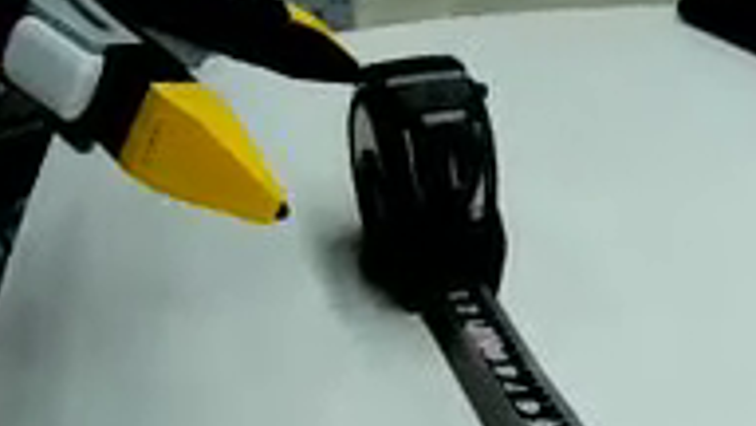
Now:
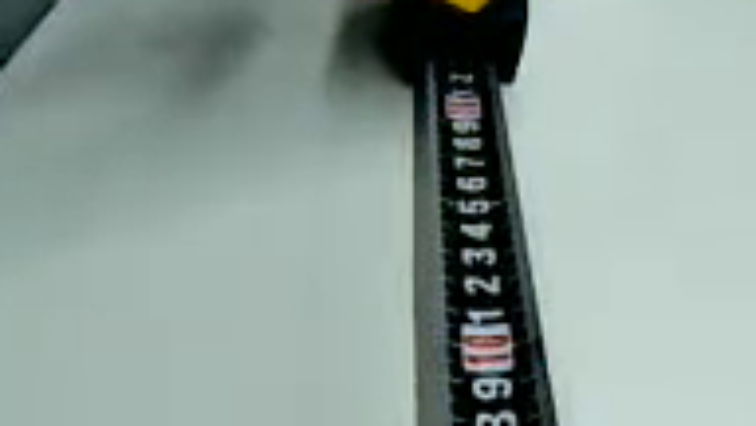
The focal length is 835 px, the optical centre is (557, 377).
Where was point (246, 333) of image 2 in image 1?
out of view
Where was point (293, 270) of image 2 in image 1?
out of view
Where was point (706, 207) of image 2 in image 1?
[690, 364]
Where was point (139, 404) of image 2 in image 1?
out of view
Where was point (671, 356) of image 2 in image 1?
out of view
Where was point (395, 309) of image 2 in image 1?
out of view
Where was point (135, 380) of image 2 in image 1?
out of view
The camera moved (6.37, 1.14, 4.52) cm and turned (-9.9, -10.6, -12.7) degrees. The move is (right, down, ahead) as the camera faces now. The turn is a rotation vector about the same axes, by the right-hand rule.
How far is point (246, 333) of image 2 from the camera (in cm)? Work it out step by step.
Same point in image 1: out of view, so can't triangulate
Depth by eye: about 19.1 cm
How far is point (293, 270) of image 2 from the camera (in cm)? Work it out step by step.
Same point in image 1: out of view, so can't triangulate
Depth by eye: about 20.6 cm
